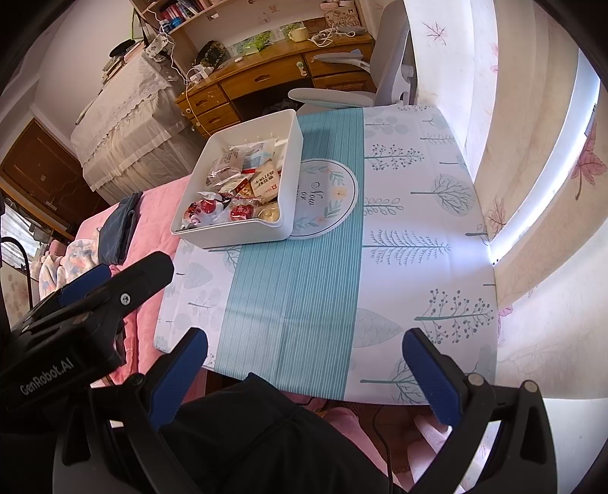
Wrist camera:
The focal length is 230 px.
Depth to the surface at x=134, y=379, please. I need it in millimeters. 67 mm.
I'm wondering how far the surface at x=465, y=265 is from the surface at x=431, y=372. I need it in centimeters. 30.4 cm.
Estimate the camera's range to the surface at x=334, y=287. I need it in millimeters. 361 mm.
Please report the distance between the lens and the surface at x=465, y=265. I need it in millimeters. 305 mm.
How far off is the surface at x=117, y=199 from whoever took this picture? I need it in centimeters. 175.9 cm.
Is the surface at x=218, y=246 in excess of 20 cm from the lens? Yes.
